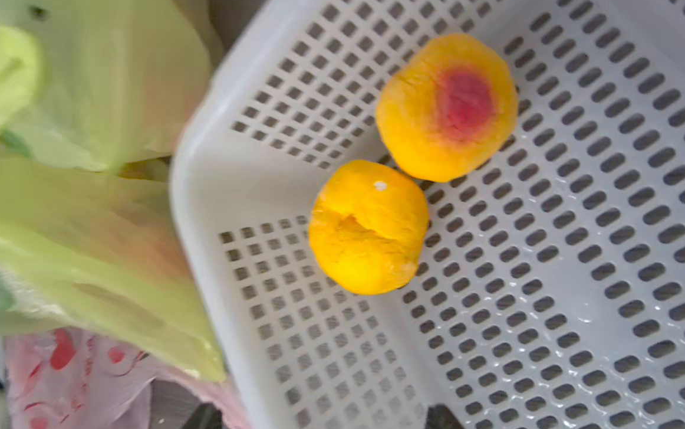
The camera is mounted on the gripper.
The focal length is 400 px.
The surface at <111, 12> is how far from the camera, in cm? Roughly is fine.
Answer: About 19 centimetres from the camera.
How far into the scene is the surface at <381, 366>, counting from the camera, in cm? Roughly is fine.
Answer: It's roughly 23 centimetres from the lens.
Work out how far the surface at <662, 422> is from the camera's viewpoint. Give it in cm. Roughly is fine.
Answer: Roughly 19 centimetres.
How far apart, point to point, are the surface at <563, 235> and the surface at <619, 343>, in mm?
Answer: Somewhere around 53 millimetres.
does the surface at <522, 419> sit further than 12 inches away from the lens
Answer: no
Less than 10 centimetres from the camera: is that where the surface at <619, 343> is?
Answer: no
